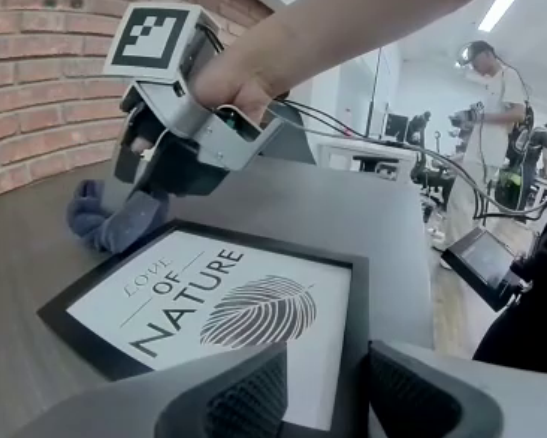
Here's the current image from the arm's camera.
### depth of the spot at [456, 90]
Approximately 103.5 inches.

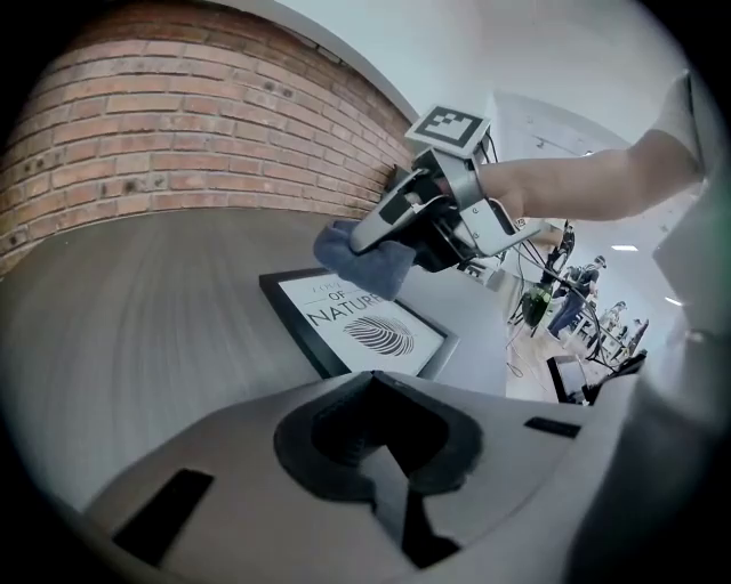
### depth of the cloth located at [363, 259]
Approximately 6.9 inches.

